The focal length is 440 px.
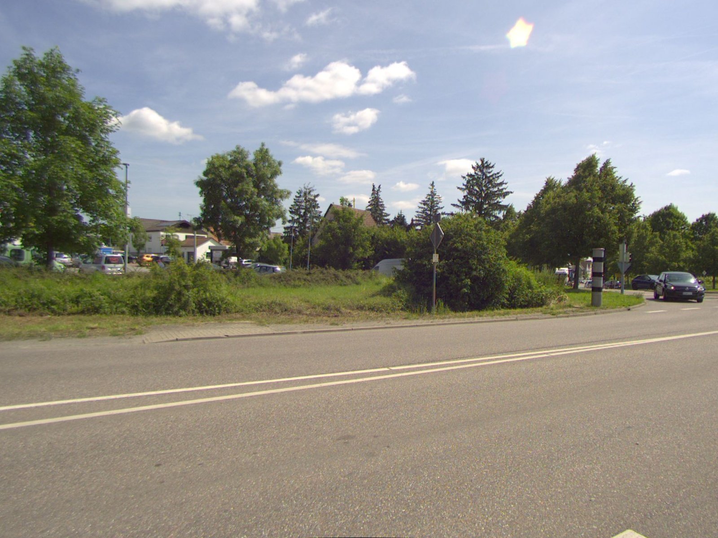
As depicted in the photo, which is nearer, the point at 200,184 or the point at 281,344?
the point at 281,344

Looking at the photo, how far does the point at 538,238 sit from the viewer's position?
33.5 metres

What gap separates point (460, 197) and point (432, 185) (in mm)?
7816

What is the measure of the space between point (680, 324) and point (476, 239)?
9.03 meters

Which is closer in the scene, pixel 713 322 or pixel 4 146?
pixel 713 322

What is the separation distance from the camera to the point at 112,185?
59.5 ft

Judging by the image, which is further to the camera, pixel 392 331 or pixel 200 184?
pixel 200 184

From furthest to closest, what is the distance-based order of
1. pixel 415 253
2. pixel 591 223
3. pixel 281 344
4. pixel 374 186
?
pixel 374 186 > pixel 591 223 > pixel 415 253 > pixel 281 344

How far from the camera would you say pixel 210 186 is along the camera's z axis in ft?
82.0

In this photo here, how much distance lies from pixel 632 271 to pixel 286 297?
80182 millimetres

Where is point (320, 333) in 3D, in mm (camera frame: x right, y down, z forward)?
(-845, 1362, 9661)

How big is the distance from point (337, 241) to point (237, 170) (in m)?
14.5

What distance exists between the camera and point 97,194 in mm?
17942

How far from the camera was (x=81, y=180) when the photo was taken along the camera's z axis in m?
19.9

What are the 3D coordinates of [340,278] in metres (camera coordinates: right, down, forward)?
(-1.30, 0.61, 30.86)

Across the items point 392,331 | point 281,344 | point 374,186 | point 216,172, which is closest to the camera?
point 281,344

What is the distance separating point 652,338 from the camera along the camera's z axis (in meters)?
9.78

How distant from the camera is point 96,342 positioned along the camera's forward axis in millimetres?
8320

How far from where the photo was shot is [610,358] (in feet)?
24.7

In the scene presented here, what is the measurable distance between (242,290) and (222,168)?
28.0ft

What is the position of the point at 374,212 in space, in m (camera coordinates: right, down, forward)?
(2.47, -8.69, 70.94)

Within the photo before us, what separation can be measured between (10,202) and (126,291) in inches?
283

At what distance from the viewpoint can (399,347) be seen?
8.34 m
